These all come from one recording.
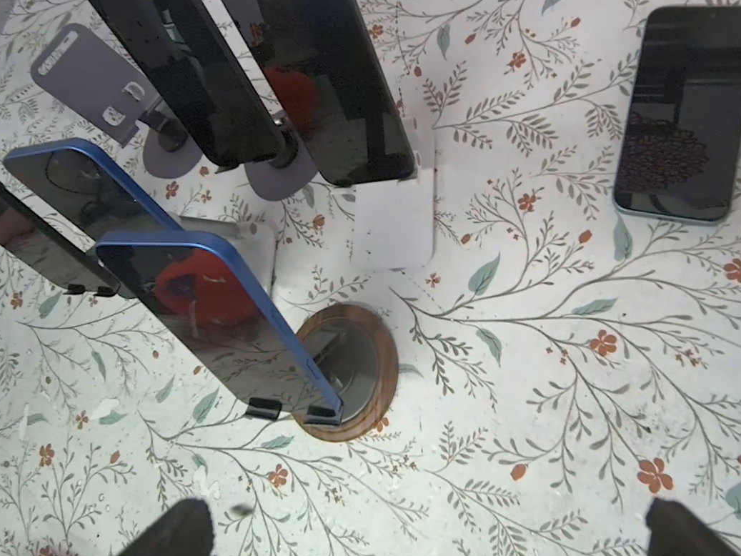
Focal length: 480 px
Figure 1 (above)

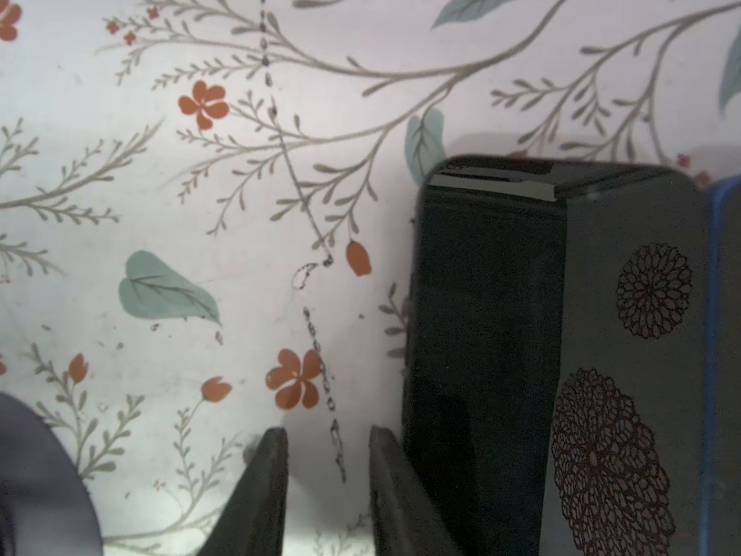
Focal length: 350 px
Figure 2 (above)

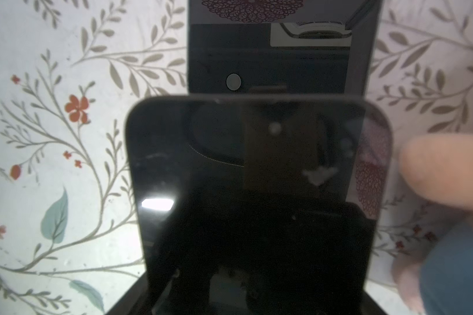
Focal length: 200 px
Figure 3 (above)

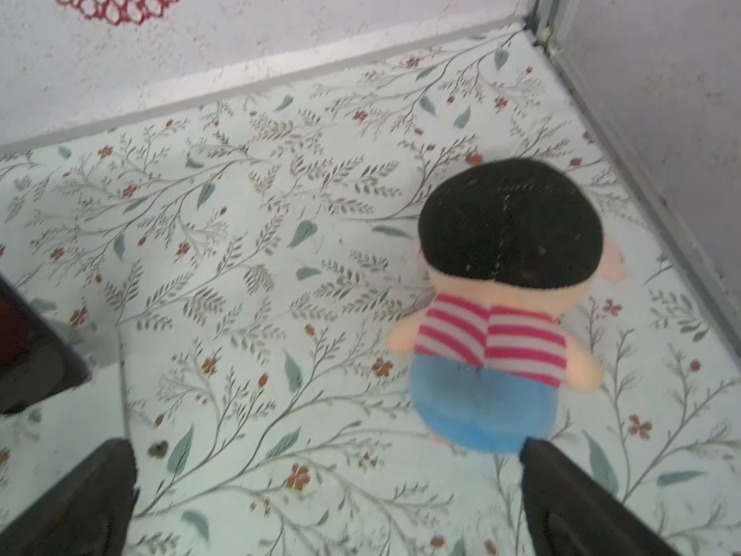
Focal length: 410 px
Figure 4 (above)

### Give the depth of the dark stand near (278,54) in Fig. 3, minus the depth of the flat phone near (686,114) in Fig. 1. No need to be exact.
-25 centimeters.

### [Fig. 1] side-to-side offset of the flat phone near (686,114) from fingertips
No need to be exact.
Right: 18 centimeters.

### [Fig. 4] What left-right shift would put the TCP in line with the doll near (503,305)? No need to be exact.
Right: 10 centimeters.

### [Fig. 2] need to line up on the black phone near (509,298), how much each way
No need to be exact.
Right: 5 centimeters, up: 3 centimeters.

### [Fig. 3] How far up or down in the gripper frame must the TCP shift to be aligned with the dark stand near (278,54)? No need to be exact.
Up: 9 centimeters.

